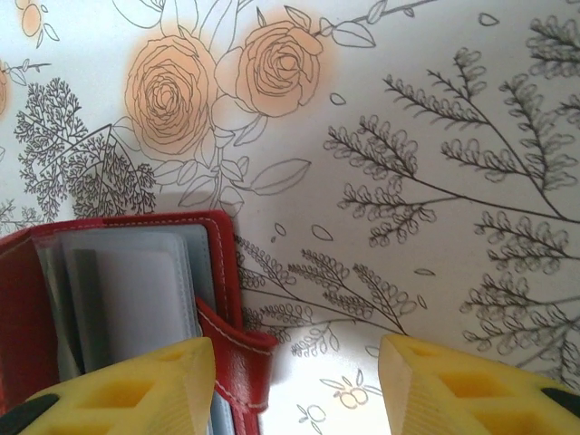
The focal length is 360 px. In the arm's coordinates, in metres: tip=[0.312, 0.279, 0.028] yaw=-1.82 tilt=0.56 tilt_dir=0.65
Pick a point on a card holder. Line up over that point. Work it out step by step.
Card holder: at (242, 352)
Going straight down, the gripper lands at: (317, 331)
Offset right in the image ≈ -0.016 m
Offset up in the image ≈ -0.004 m
Image right, in the arm's axes = (cos(yaw), sin(yaw)) = (cos(-1.82), sin(-1.82)) = (-0.247, -0.969)
Image up, in the arm's axes = (-sin(yaw), cos(yaw)) = (0.969, -0.247)
Move = offset right × image right + offset up × image up = -0.016 × (-0.247, -0.969) + (-0.004) × (0.969, -0.247) = (0.000, 0.016) m
Target = tip + move = (0.312, 0.279) + (0.000, 0.016) = (0.312, 0.295) m
Distance to move = √(0.000² + 0.016²) = 0.016 m
Lined up already (within 0.02 m)? 0.016 < 0.02, so yes
